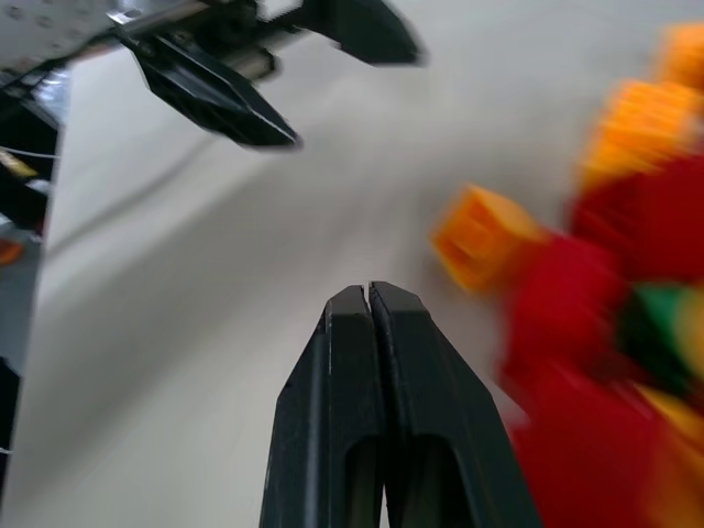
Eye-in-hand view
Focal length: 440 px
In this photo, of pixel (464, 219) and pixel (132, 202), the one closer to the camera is pixel (464, 219).
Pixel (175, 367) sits 0.20 metres from the camera.
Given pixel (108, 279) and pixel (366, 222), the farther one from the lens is pixel (108, 279).
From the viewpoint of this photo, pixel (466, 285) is 0.17 metres away.
